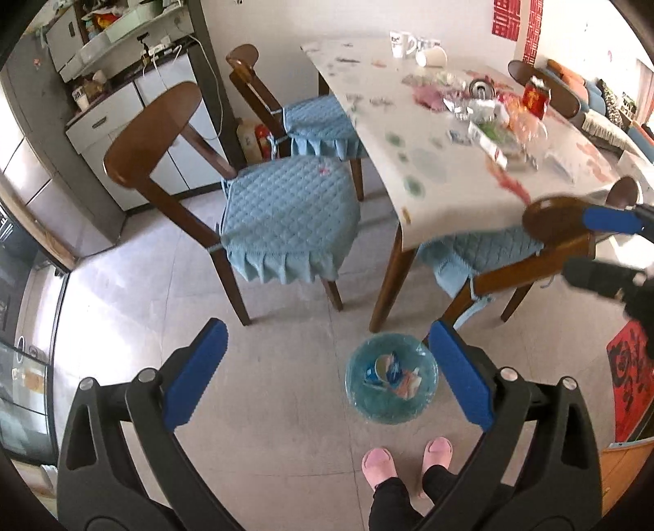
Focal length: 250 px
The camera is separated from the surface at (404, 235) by twenty-eight centimetres.
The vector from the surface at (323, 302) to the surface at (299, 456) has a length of sixty-one centimetres.
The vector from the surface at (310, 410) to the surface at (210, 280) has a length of seventy-two centimetres.
